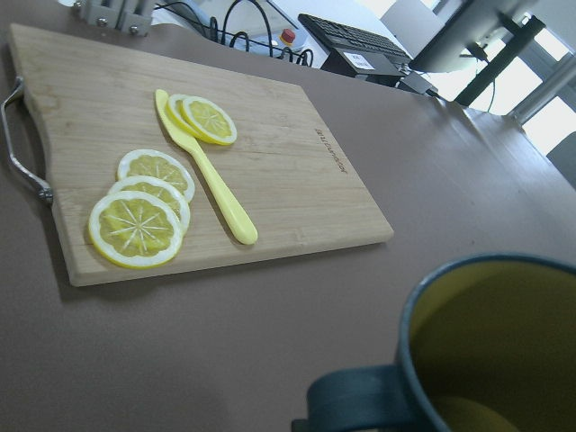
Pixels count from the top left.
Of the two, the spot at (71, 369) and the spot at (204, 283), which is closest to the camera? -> The spot at (71, 369).
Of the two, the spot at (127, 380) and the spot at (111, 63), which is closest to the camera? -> The spot at (127, 380).
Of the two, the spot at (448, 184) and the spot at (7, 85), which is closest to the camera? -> The spot at (7, 85).
